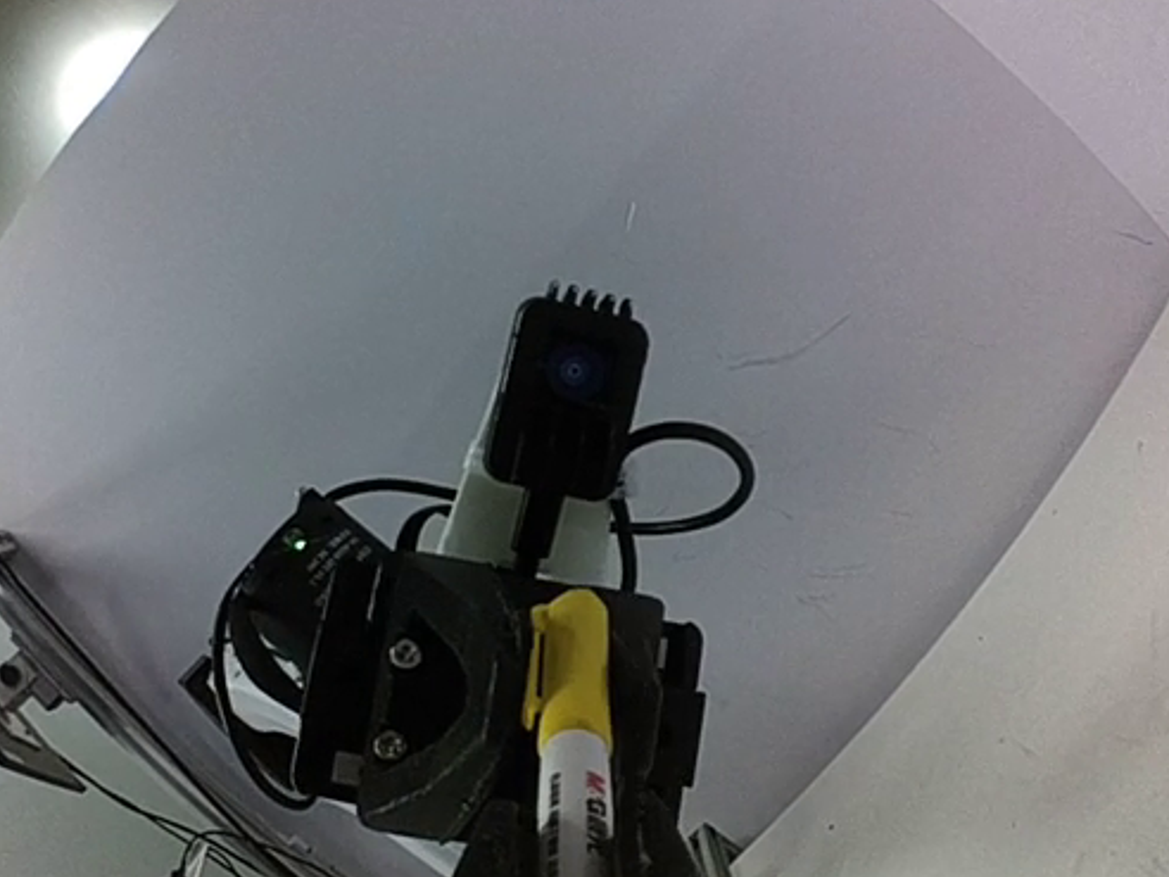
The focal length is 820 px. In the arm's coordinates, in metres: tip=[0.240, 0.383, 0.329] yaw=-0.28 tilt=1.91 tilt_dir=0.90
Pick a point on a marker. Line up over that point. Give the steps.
Marker: pixel (580, 804)
Spot straight below the gripper: (588, 830)
Gap right in the picture ≈ 0.005 m
Gap up in the picture ≈ -0.005 m (measured parallel to the ground, though from here the point appears above the landing spot)
Picture right, in the arm's axes = (cos(yaw), sin(yaw)) = (cos(-0.28), sin(-0.28)) = (0.961, -0.276)
Picture up, in the arm's axes = (-sin(yaw), cos(yaw)) = (0.276, 0.961)
Move = gap right · picture right + gap up · picture up = 0.005 · (0.961, -0.276) + (-0.005) · (0.276, 0.961) = (0.003, -0.006) m
New position = tip + move = (0.240, 0.383) + (0.003, -0.006) = (0.243, 0.377) m
Distance to move = √(0.003² + (-0.006)²) = 0.007 m
Lined up already (within 0.02 m)? 0.007 < 0.02, so yes
